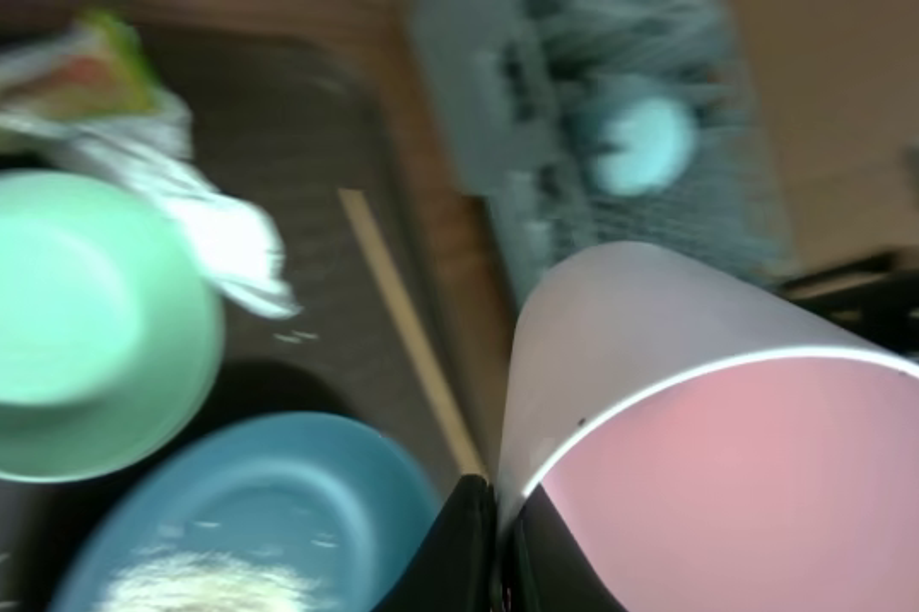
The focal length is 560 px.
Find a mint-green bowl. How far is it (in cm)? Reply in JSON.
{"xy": [84, 315], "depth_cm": 26.0}
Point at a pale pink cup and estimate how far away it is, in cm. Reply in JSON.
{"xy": [786, 489], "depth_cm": 10.5}
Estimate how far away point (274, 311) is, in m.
0.331
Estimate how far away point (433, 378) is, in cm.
41.7
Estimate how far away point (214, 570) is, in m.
0.287
